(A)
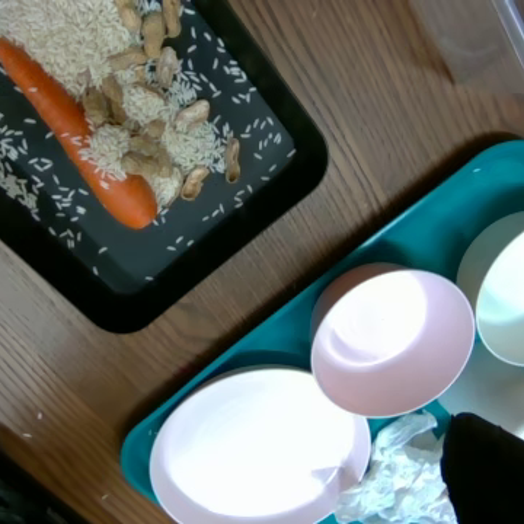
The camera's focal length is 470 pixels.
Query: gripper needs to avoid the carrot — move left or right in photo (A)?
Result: Right.
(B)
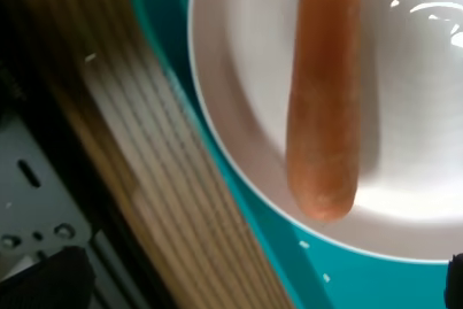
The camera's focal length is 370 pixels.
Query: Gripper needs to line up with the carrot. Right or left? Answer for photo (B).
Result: Right.
